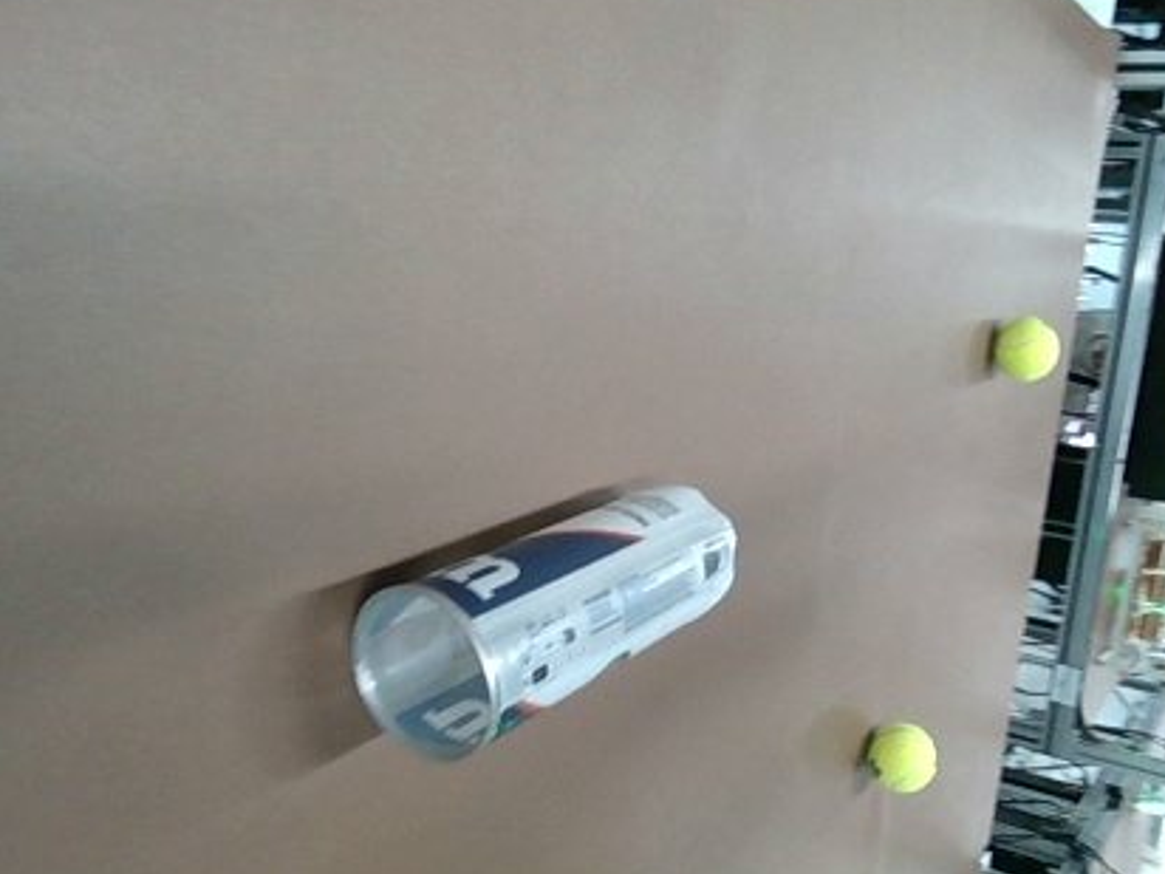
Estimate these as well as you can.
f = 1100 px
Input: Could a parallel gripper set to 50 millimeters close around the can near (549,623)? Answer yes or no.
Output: No.
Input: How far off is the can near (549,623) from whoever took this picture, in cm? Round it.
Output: 46 centimeters.
